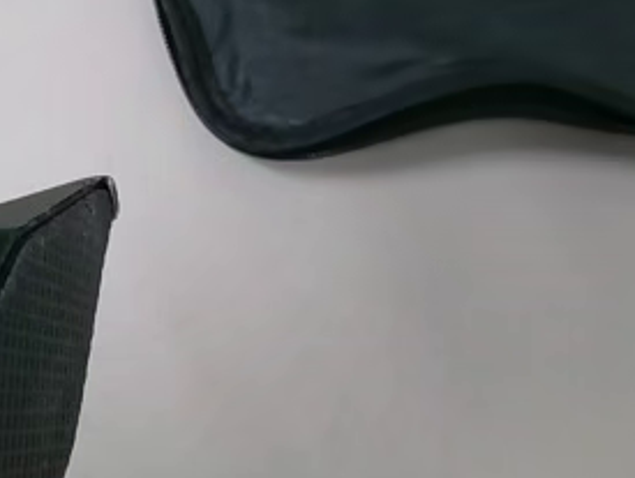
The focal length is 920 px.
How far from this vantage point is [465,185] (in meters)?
0.27

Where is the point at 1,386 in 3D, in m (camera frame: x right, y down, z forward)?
(-0.024, 0.011, 0.072)

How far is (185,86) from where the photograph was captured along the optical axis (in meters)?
0.27

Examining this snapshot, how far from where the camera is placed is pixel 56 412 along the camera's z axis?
0.283ft

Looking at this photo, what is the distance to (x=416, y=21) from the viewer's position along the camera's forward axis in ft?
0.91

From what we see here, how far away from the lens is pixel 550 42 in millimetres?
273

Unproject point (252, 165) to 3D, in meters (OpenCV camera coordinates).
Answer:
(-0.019, -0.022, 0.271)

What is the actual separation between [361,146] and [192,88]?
53mm

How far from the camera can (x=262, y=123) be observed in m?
0.27

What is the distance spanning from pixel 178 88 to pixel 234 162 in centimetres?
3.2

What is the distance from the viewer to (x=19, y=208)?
0.09 m

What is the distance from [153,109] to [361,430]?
11.4 cm

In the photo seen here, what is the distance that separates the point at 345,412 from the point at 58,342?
162 millimetres

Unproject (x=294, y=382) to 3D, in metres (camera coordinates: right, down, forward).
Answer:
(-0.006, 0.037, 0.245)

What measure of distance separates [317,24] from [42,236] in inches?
8.22

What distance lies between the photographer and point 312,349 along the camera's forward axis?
248 mm

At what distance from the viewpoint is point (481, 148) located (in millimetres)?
271

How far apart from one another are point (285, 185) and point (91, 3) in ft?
0.30
